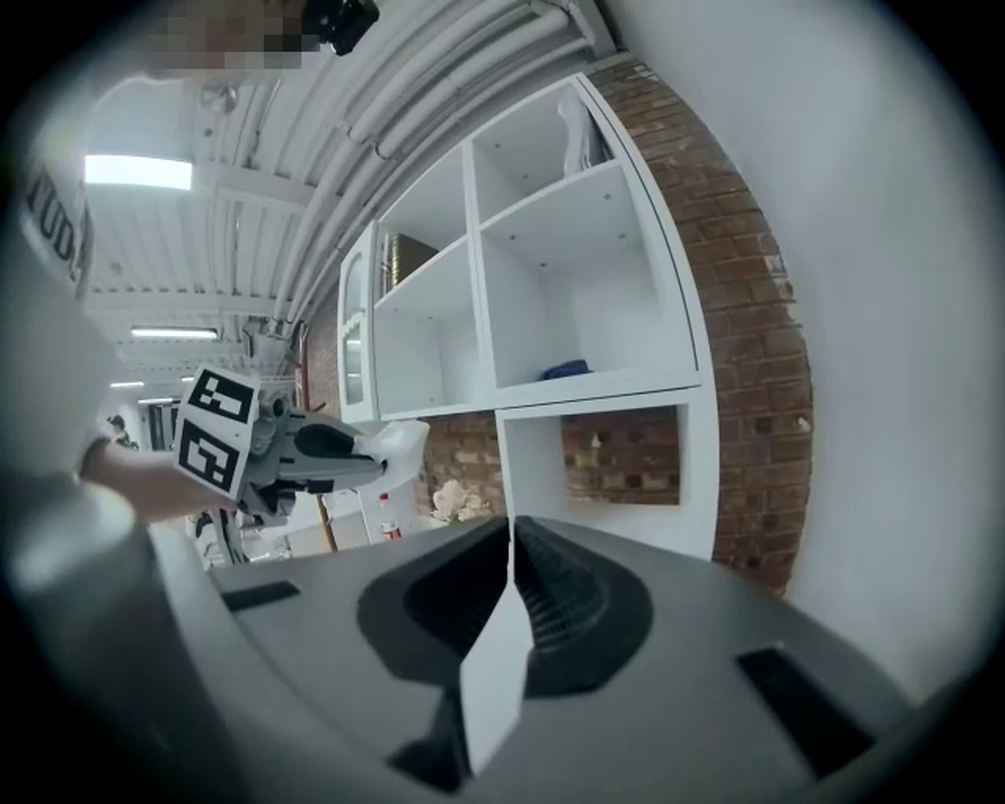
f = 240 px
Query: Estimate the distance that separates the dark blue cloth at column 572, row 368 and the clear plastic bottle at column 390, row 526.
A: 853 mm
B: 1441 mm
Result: A: 853 mm
